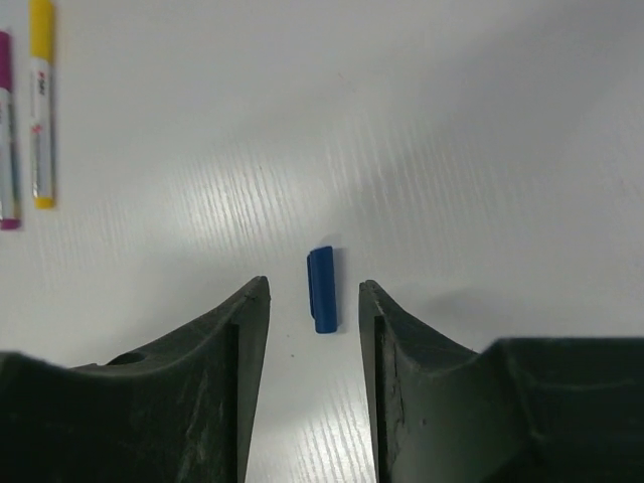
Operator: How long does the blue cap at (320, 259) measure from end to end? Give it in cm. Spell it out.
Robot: Four centimetres.
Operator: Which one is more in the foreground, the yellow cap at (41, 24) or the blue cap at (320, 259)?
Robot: The blue cap.
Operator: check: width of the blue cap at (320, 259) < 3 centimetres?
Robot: Yes.
